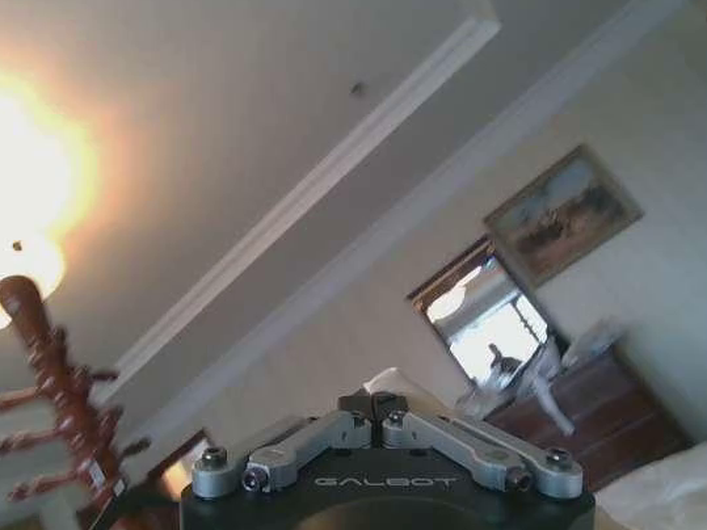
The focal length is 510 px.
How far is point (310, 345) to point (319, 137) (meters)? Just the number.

1.98

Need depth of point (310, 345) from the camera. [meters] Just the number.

4.27

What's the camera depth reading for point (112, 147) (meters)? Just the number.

2.09

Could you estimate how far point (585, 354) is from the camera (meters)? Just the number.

2.92

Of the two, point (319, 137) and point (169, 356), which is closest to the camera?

point (319, 137)

